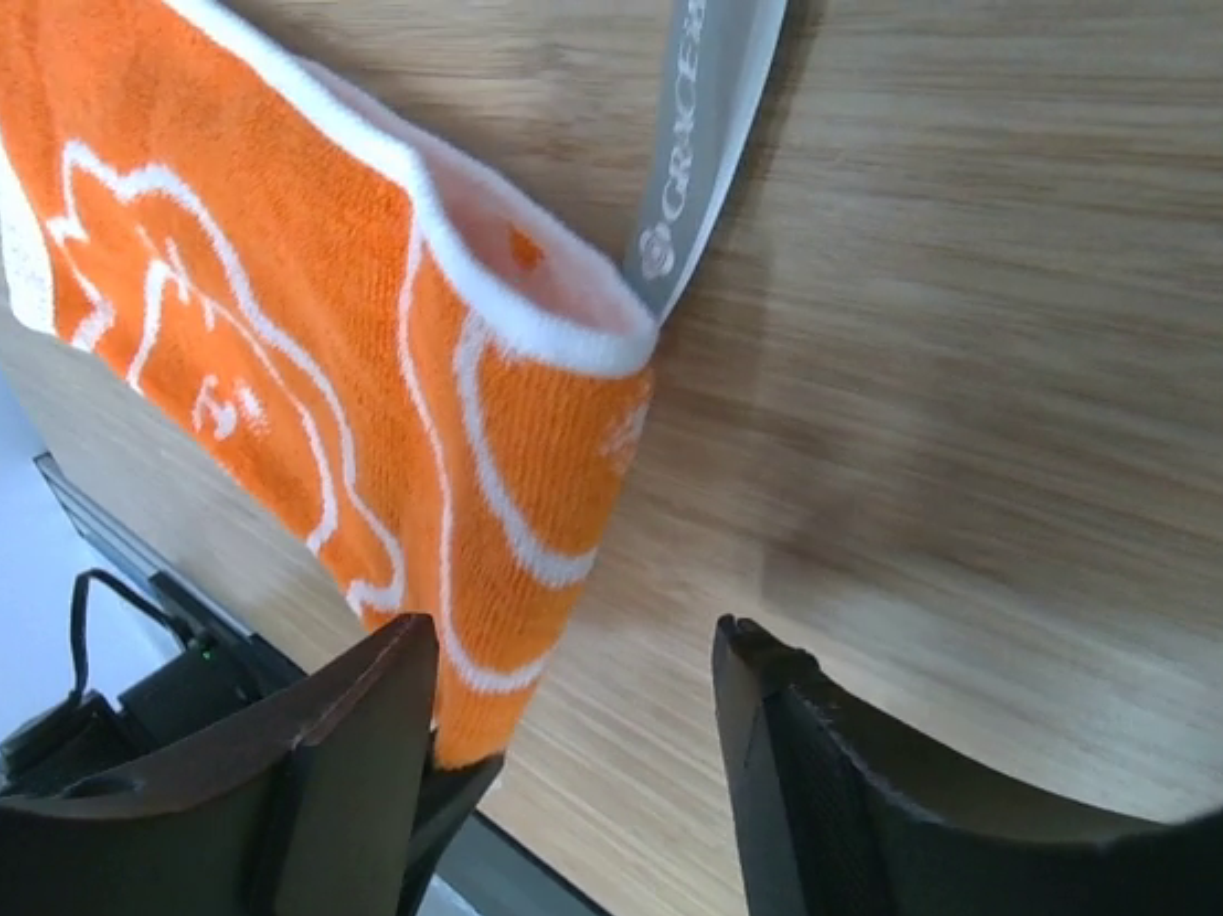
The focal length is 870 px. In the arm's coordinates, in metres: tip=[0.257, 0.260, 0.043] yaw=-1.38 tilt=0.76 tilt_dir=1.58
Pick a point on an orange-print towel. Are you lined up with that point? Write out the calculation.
Orange-print towel: pixel (387, 341)
Where the gripper would land if it went straight down: (682, 545)
Offset right in the image ≈ -0.058 m
Offset up in the image ≈ 0.028 m
Image right, in the arm's axes = (cos(yaw), sin(yaw)) = (cos(-1.38), sin(-1.38)) = (0.190, -0.982)
Image up, in the arm's axes = (-sin(yaw), cos(yaw)) = (0.982, 0.190)
Move = offset right × image right + offset up × image up = -0.058 × (0.190, -0.982) + 0.028 × (0.982, 0.190) = (0.016, 0.062) m
Target = tip + move = (0.257, 0.260) + (0.016, 0.062) = (0.273, 0.322) m
Length of the move = √(0.016² + 0.062²) = 0.064 m
Lined up (within 0.02 m)? 0.064 ≥ 0.02, so no
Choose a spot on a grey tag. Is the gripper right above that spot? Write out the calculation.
Grey tag: pixel (720, 54)
Where the gripper would land if it went straight down: (682, 545)
Offset right in the image ≈ 0.000 m
Offset up in the image ≈ 0.086 m
Image right, in the arm's axes = (cos(yaw), sin(yaw)) = (cos(-1.38), sin(-1.38)) = (0.190, -0.982)
Image up, in the arm's axes = (-sin(yaw), cos(yaw)) = (0.982, 0.190)
Move = offset right × image right + offset up × image up = 0.000 × (0.190, -0.982) + 0.086 × (0.982, 0.190) = (0.084, 0.016) m
Target = tip + move = (0.257, 0.260) + (0.084, 0.016) = (0.341, 0.276) m
Length of the move = √(0.084² + 0.016²) = 0.086 m
Lined up (within 0.02 m)? 0.086 ≥ 0.02, so no
